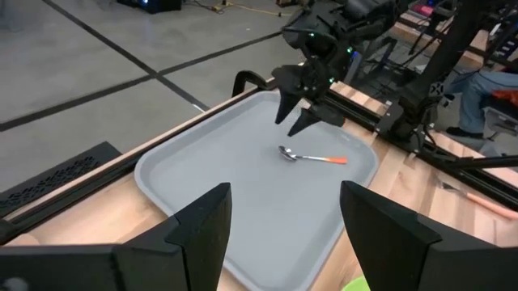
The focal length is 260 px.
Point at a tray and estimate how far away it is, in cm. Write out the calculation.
Position in the image: (286, 229)
Endpoints: (171, 138), (339, 234)
Apparent size = √((339 - 171)² + (234 - 138)²) = 193 px
True size ≈ 36.3 cm
Distance from the camera = focal length × true size / apparent size = 260 × 36.3 / 193 = 48.9 cm
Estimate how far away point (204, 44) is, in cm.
280.5
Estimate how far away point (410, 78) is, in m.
2.862
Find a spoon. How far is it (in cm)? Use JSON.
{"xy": [286, 153], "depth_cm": 60.0}
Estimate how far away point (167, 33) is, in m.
2.823
